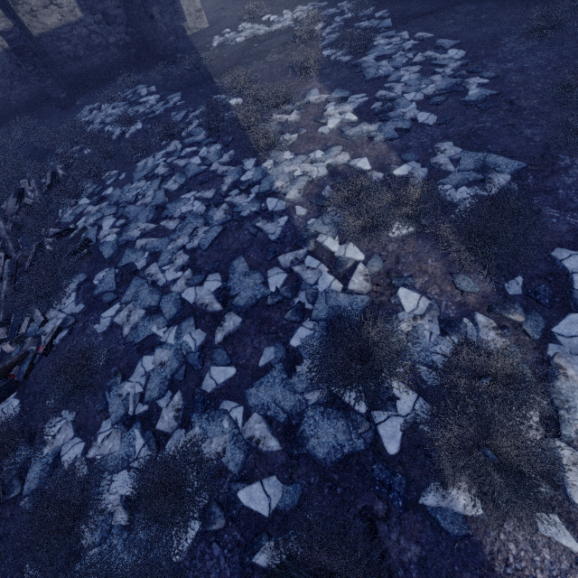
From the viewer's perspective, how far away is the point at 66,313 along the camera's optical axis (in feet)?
17.5

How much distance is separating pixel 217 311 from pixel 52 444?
2.78 meters

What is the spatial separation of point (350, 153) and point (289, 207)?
6.06ft

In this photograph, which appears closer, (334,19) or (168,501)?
(168,501)

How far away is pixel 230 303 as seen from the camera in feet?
14.7

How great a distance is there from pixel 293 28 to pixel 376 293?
40.5 ft

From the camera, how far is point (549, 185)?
171 inches

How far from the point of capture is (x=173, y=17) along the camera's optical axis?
1412cm

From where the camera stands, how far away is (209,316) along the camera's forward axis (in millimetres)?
4555

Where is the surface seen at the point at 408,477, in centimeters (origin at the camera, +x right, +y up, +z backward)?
(119, -187, -286)

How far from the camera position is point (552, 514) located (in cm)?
228

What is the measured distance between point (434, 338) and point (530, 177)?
327 cm

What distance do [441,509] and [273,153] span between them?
6.61 meters

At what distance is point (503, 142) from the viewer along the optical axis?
5.09 meters

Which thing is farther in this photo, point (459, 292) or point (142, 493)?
point (459, 292)

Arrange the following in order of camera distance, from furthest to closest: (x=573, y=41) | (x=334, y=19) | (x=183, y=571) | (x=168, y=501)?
1. (x=334, y=19)
2. (x=573, y=41)
3. (x=168, y=501)
4. (x=183, y=571)

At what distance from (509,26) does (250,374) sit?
10391mm

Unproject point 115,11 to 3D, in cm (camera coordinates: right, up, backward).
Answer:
(-708, 1131, -1177)

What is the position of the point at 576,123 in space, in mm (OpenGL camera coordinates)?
(4498, 2592, -4520)

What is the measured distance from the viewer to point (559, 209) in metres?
4.09

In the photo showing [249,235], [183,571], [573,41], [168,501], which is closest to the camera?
[183,571]

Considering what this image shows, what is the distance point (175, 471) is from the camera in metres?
3.22
